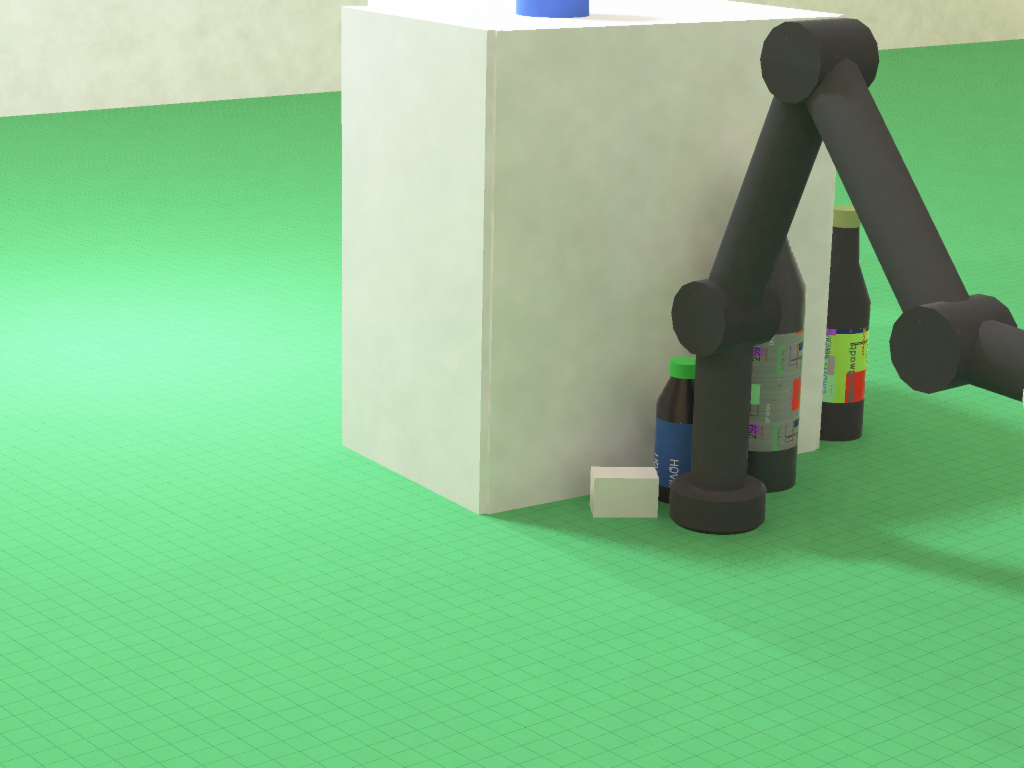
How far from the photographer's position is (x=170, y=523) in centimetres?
177.8

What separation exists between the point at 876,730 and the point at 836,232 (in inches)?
29.15

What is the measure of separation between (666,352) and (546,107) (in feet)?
0.894

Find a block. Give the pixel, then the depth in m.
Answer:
[624, 492], 1.812 m

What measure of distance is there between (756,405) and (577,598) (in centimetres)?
33.6

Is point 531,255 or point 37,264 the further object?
point 37,264

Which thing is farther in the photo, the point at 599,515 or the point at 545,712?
the point at 599,515

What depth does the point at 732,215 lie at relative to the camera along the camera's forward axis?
171.6 centimetres

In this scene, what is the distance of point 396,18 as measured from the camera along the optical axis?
1825 millimetres

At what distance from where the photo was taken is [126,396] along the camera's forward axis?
7.115 feet

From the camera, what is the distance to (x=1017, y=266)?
2924mm

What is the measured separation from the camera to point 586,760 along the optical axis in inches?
52.78

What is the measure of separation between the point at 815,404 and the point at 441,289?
421 mm

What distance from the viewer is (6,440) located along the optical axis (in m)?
2.006

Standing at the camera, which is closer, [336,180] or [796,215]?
[796,215]

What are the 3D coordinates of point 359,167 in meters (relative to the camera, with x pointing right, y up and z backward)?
(-0.142, 0.201, -1.914)

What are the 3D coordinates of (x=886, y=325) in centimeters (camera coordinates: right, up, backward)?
(46.5, 7.3, -255.4)

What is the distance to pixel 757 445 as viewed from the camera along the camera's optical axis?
188.1 cm
